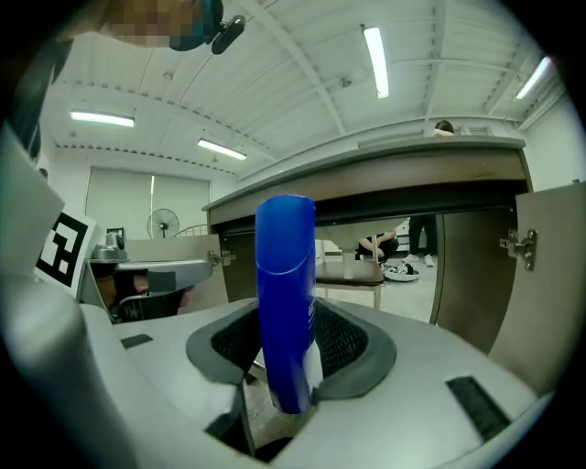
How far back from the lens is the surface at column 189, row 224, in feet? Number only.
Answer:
11.3
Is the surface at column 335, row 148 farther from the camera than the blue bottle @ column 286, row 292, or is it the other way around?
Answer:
surface at column 335, row 148
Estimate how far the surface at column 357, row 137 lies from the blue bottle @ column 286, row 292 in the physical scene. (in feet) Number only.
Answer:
11.6
